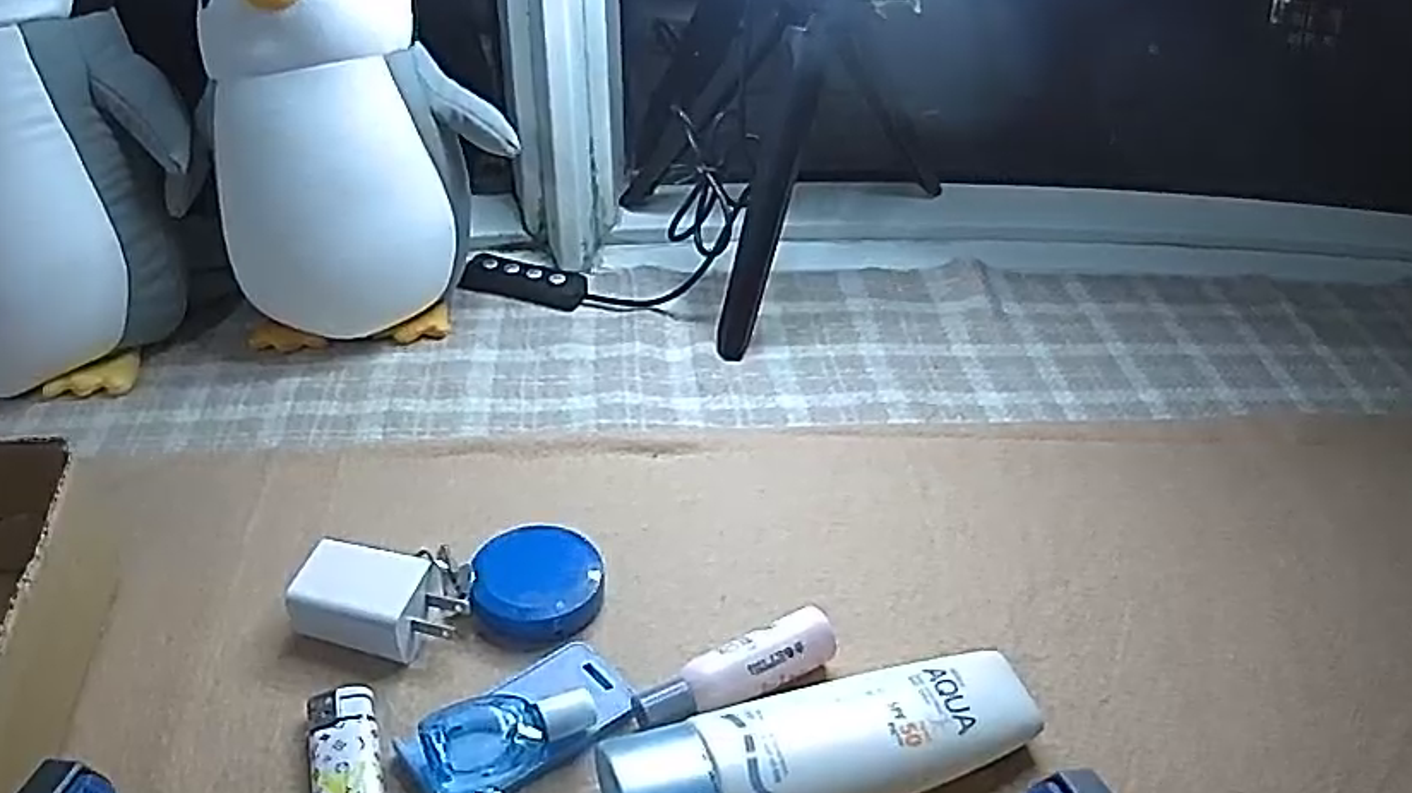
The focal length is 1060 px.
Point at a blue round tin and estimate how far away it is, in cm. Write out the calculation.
Position in the image: (540, 583)
Endpoints: (465, 588), (604, 588)
Span in the image = 604 - 465 = 139 px
Physical span ≈ 5.0 cm
Distance from the camera = focal length * physical span / span in the image = 1060 * 5.0 / 139 = 38.1 cm
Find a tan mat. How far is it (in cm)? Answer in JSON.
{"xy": [1246, 578], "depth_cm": 37.3}
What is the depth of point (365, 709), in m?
0.349
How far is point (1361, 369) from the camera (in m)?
0.484
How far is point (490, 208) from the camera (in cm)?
60.8
